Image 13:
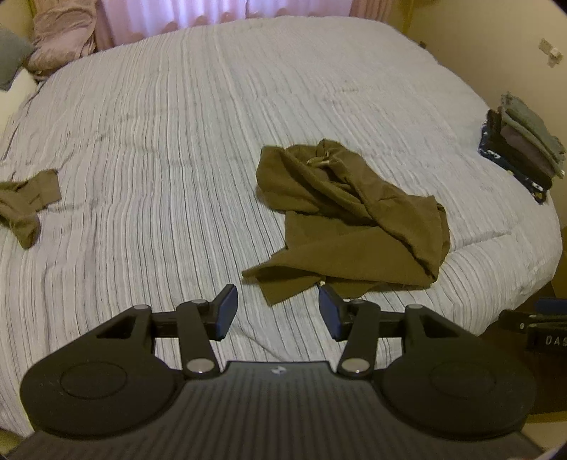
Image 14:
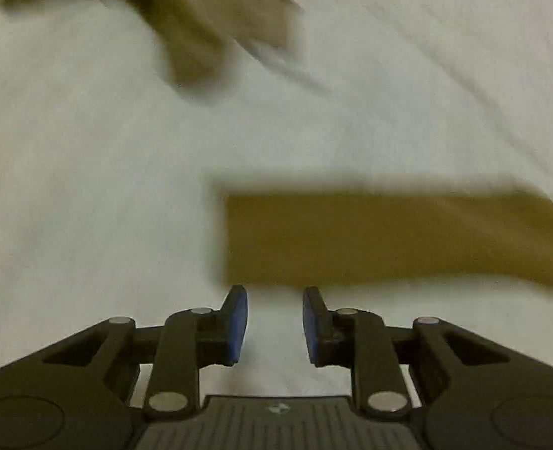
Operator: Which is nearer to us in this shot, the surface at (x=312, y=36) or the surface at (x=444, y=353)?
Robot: surface at (x=444, y=353)
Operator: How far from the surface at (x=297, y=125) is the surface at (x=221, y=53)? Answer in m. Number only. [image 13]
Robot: 0.452
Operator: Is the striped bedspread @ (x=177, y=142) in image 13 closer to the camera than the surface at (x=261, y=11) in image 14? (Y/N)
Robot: N
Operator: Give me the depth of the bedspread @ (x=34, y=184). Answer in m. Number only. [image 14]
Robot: 0.243
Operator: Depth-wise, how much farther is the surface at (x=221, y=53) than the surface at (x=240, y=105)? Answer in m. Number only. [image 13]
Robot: 0.132
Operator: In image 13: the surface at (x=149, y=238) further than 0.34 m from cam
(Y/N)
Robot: Y
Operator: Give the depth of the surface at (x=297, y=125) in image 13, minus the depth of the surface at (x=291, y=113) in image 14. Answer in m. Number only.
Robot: 0.213
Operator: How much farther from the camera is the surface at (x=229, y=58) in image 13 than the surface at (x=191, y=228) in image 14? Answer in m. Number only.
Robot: 0.429
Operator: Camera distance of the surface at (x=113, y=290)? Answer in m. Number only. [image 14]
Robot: 0.249
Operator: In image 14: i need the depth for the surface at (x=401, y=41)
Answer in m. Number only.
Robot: 0.464
